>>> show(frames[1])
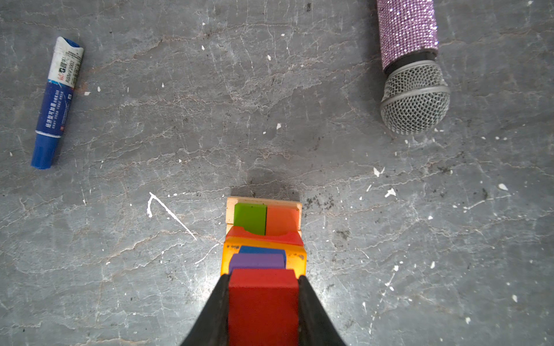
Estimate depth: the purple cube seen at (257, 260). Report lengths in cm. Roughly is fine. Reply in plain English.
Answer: Looks like 11 centimetres.
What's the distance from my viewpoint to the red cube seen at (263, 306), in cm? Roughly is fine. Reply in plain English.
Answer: Maybe 8 centimetres.
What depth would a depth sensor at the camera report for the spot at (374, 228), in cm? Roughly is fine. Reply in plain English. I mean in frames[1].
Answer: It's roughly 20 centimetres from the lens.
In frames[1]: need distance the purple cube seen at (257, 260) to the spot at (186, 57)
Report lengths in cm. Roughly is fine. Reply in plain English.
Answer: They're about 21 centimetres apart.
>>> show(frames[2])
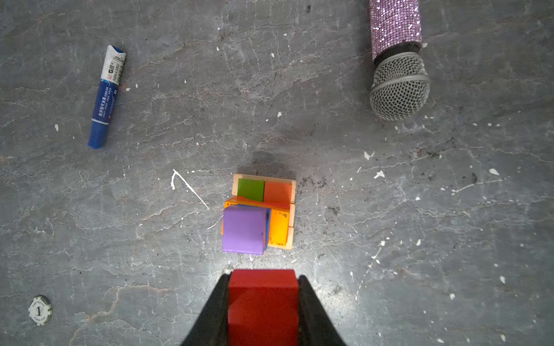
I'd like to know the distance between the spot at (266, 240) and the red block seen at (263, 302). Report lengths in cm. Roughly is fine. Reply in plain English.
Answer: 6 centimetres or so.
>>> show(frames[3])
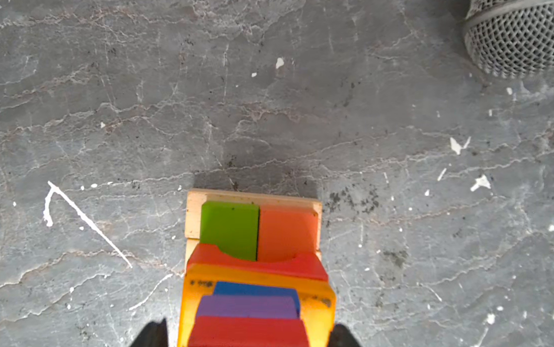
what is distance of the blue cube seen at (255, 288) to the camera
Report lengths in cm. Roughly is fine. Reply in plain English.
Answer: 12 centimetres, roughly.
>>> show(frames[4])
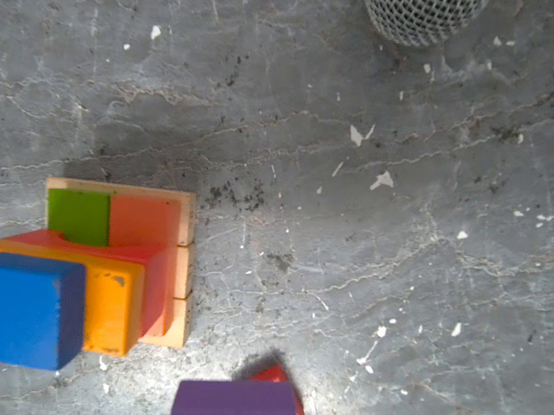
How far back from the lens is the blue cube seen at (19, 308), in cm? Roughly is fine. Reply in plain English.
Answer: Approximately 10 centimetres.
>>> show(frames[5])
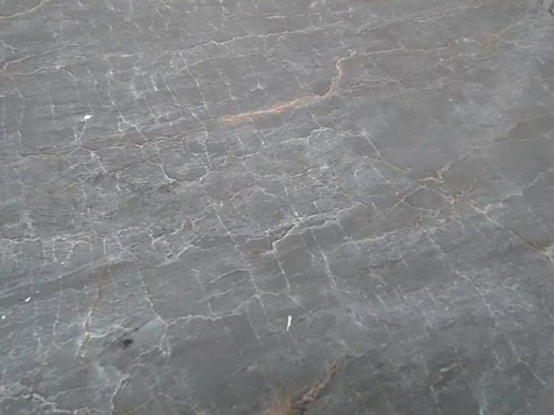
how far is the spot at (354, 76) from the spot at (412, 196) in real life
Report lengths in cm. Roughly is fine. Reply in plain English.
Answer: It's about 11 centimetres.
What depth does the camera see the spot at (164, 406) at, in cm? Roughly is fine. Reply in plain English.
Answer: Looks like 18 centimetres.
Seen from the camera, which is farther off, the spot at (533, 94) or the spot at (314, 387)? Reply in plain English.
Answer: The farther one is the spot at (533, 94).
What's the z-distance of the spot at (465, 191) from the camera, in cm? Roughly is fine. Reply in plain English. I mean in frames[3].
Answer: Maybe 21 centimetres.
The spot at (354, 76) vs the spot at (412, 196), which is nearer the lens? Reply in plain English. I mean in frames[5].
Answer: The spot at (412, 196) is closer to the camera.
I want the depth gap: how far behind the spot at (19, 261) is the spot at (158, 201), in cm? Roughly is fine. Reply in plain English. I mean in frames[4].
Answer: It's 5 centimetres deeper.
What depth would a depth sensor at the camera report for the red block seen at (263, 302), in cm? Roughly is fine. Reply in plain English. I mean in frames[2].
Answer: 8 centimetres, roughly.
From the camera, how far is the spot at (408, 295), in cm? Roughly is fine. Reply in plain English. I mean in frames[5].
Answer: 21 centimetres.
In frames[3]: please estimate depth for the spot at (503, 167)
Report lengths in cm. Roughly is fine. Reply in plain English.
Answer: Estimated at 21 centimetres.
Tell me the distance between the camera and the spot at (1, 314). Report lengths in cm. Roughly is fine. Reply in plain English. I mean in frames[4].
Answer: About 10 centimetres.
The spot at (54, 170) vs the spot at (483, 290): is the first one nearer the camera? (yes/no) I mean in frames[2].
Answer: no
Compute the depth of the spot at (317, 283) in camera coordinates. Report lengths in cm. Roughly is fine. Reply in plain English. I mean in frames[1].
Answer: The camera is 20 centimetres from the spot at (317, 283).
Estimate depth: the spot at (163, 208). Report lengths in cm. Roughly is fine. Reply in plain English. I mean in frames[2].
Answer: About 26 centimetres.
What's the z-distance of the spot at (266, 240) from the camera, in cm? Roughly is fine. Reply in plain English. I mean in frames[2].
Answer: Approximately 15 centimetres.
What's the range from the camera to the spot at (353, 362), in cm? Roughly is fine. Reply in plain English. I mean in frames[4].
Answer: It's 19 centimetres away.
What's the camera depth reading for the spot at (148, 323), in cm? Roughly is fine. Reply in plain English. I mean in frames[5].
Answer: Somewhere near 20 centimetres.
